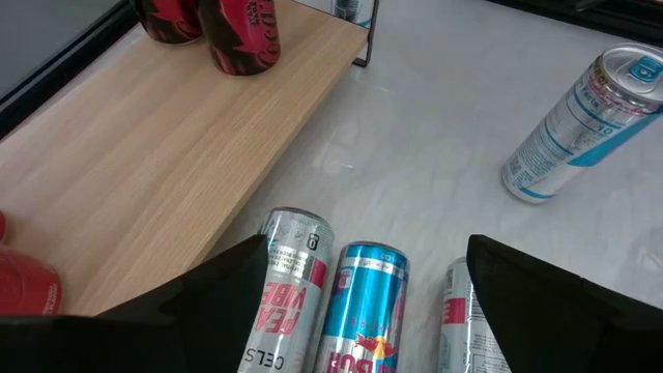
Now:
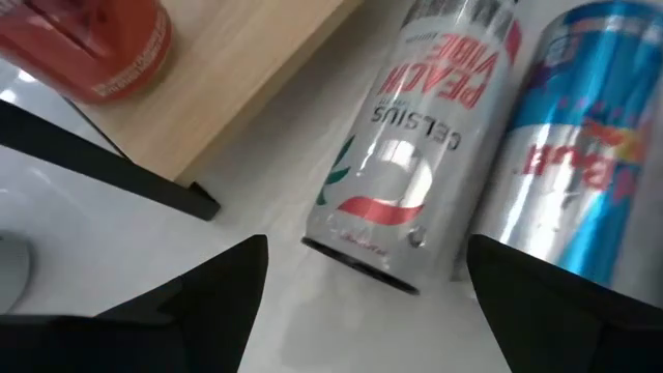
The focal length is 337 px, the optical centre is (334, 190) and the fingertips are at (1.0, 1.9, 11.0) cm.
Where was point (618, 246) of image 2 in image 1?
out of view
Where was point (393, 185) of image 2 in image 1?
out of view
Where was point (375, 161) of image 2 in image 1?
out of view
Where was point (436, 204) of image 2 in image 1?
out of view
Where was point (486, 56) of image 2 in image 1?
[297, 293]
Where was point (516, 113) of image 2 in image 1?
[326, 320]
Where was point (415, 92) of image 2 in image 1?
[253, 331]
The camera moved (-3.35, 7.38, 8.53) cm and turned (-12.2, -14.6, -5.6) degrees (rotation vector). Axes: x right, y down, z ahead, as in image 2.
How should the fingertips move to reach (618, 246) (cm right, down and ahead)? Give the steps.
In image 1: out of view, so can't triangulate
Depth ≈ 11.9 cm
Right of the camera ≈ 10.2 cm
Down from the camera ≈ 2.0 cm
From the fingertips = (right, down, depth) - fingertips = (10.2, 2.0, 11.9) - (1.0, 1.9, 11.0) = (9.2, 0.1, 0.9) cm
Between the fingers? no
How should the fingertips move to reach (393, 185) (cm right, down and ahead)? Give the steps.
In image 1: out of view, so can't triangulate
Depth ≈ 11.7 cm
Right of the camera = (x - centre x) · depth / focal length = (393 - 334) · 11.7 / 337 = 2.0 cm
Down from the camera = (y - centre y) · depth / focal length = (185 - 190) · 11.7 / 337 = -0.2 cm
From the fingertips = (right, down, depth) - fingertips = (2.0, -0.2, 11.7) - (1.0, 1.9, 11.0) = (1.0, -2.1, 0.7) cm
Between the fingers? maybe
